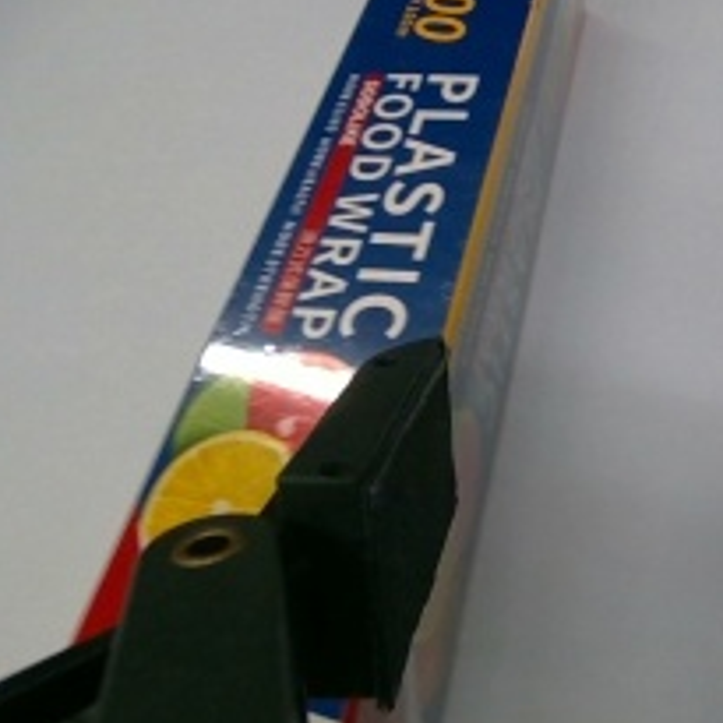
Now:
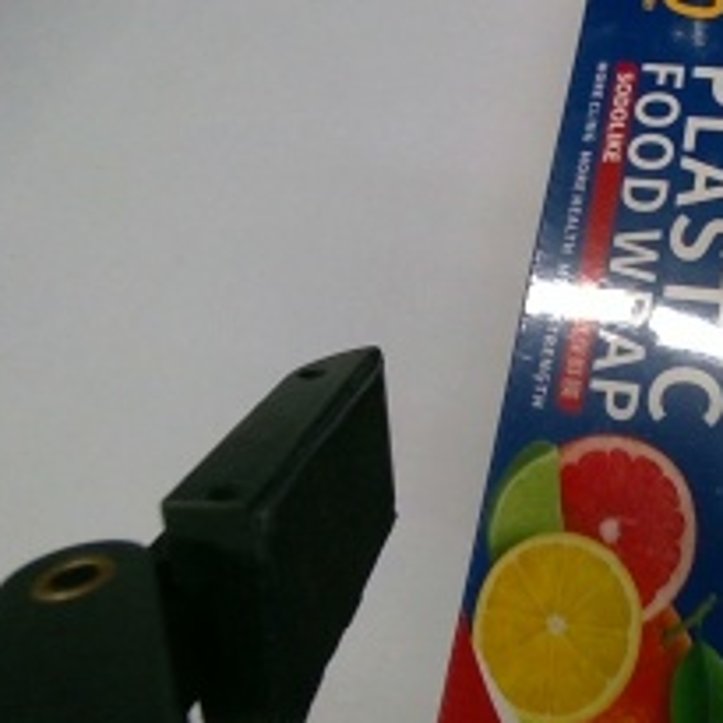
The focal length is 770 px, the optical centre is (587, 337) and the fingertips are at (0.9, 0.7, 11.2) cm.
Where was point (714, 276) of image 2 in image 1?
[416, 225]
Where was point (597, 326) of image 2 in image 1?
[308, 267]
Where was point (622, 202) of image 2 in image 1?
[349, 174]
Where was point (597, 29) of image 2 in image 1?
[356, 51]
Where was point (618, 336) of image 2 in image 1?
[324, 274]
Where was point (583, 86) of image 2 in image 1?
[335, 91]
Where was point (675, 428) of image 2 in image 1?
[359, 342]
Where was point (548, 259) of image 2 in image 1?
[278, 217]
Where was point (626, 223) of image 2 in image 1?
[349, 190]
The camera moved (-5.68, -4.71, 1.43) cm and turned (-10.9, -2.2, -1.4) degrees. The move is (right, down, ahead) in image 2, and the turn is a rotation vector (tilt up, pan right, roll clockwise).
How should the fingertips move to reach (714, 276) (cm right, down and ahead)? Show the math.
In image 1: (416, 225)
Lens distortion: small
With the camera's turn undone = (416, 225) rotated by (10.9, 2.2, 1.4) degrees = (444, 67)
Disparity in x = 444 - 714 = -270 px
Pixels from centre = 444 - 587 = -143 px
Depth = (focal length · move right - pixels from centre · move ahead) / disparity = (770 · (-5.68) - (-143) · 1.43) / (-270) = (-4373.6 - (-204.49)) / (-270) = -4169.11 / (-270) = 15.4 cm
Right of the camera = (x - centre x) · depth / focal length = (714 - 587) · 15.4 / 770 = 2.5 cm
Down from the camera = (y - centre y) · depth / focal length = (276 - 337) · 15.4 / 770 = -1.2 cm
Offset = (right, down, depth) - fingertips = (2.5, -1.2, 15.4) - (0.9, 0.7, 11.2) = (1.6, -1.9, 4.2) cm
Between the fingers? no
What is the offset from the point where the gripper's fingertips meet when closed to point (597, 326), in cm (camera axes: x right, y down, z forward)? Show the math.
In image 1: (308, 267)
Lens distortion: small
With the camera's turn undone = (308, 267) rotated by (10.9, 2.2, 1.4) degrees = (335, 110)
Disparity in x = 335 - 597 = -262 px
Pixels from centre = 335 - 587 = -252 px
Depth = (focal length · move right - pixels from centre · move ahead) / disparity = (770 · (-5.68) - (-252) · 1.43) / (-262) = (-4373.6 - (-360.36)) / (-262) = -4013.24 / (-262) = 15.3 cm
Right of the camera = (x - centre x) · depth / focal length = (597 - 587) · 15.3 / 770 = 0.2 cm
Down from the camera = (y - centre y) · depth / focal length = (326 - 337) · 15.3 / 770 = -0.2 cm
Offset = (right, down, depth) - fingertips = (0.2, -0.2, 15.3) - (0.9, 0.7, 11.2) = (-0.7, -0.9, 4.1) cm
Between the fingers? no
